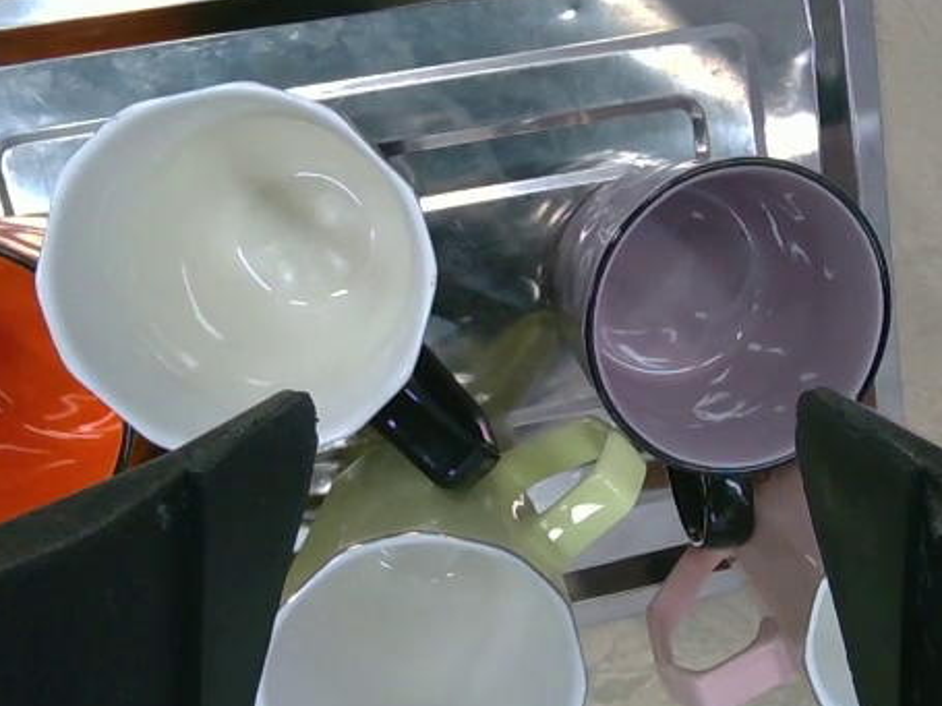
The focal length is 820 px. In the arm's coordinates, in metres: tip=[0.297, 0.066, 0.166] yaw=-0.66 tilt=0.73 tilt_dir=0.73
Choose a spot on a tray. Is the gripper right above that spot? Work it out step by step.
Tray: pixel (526, 63)
Going straight down, the gripper lands at: (492, 287)
Gap right in the image: about 0.014 m
Gap up in the image: about 0.080 m
Image right, in the arm's axes = (cos(yaw), sin(yaw)) = (cos(-0.66), sin(-0.66)) = (0.790, -0.613)
Image up, in the arm's axes = (-sin(yaw), cos(yaw)) = (0.613, 0.790)
Move = gap right * image right + gap up * image up = 0.014 * (0.790, -0.613) + 0.080 * (0.613, 0.790) = (0.060, 0.055) m
New position = tip + move = (0.297, 0.066) + (0.060, 0.055) = (0.357, 0.121) m
Distance to move = sqrt(0.060^2 + 0.055^2) = 0.081 m
Lined up (within 0.02 m)? 0.081 >= 0.02, so no
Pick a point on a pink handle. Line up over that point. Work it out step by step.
Pink handle: pixel (756, 669)
Going straight down, the gripper lands at: (492, 287)
Gap right in the image: about 0.065 m
Gap up in the image: about -0.099 m
Image right, in the arm's axes = (cos(yaw), sin(yaw)) = (cos(-0.66), sin(-0.66)) = (0.790, -0.613)
Image up, in the arm's axes = (-sin(yaw), cos(yaw)) = (0.613, 0.790)
Move = gap right * image right + gap up * image up = 0.065 * (0.790, -0.613) + (-0.099) * (0.613, 0.790) = (-0.009, -0.118) m
New position = tip + move = (0.297, 0.066) + (-0.009, -0.118) = (0.288, -0.052) m
Distance to move = sqrt((-0.009)^2 + (-0.118)^2) = 0.118 m
Lined up already (within 0.02 m)? 0.118 >= 0.02, so no
